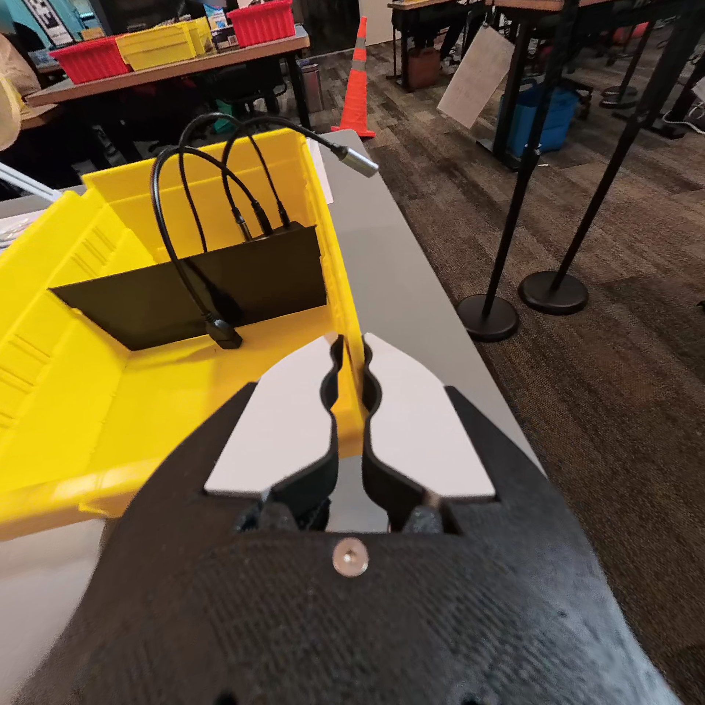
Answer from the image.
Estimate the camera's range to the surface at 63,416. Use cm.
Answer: approx. 19.5 cm
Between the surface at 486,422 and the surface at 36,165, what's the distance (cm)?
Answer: approx. 233.6 cm
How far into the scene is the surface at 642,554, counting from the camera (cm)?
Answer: approx. 69.1 cm
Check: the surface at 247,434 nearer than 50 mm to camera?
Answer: no
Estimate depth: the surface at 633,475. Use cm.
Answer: approx. 79.0 cm
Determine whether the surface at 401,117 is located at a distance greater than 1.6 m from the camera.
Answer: yes
